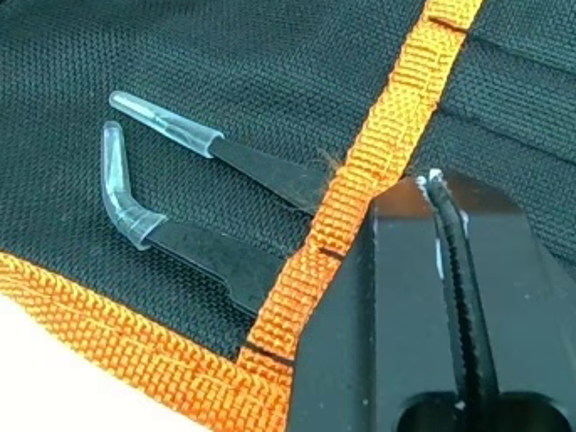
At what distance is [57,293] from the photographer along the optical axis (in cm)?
10.9

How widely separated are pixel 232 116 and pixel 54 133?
0.03m

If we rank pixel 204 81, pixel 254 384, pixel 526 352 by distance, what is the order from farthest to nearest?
1. pixel 204 81
2. pixel 254 384
3. pixel 526 352

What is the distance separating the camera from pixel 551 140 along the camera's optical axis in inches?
4.08

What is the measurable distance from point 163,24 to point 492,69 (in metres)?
0.06

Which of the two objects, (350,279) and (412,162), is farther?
(412,162)

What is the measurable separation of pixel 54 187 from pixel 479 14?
8.1 centimetres

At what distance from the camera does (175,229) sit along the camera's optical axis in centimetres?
10.9

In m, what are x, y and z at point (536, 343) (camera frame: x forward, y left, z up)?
(0.061, -0.023, -0.012)

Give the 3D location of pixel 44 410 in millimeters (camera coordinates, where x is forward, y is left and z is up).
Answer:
(104, 35, -28)

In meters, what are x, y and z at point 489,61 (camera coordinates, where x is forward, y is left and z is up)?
(0.112, -0.035, 0.027)

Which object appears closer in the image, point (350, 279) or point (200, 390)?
point (350, 279)

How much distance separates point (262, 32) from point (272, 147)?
0.02m

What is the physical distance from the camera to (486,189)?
0.09 metres

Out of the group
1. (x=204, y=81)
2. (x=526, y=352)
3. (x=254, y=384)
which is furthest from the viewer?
(x=204, y=81)

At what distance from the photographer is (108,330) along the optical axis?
0.10 metres

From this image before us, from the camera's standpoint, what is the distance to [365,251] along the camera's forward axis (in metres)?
0.08

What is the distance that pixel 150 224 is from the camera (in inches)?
4.34

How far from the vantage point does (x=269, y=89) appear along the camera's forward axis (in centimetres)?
11.7

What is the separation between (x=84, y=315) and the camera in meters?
0.11

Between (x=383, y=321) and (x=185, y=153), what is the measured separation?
0.06m

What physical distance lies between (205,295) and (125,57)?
0.05 metres

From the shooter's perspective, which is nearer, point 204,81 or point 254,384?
point 254,384
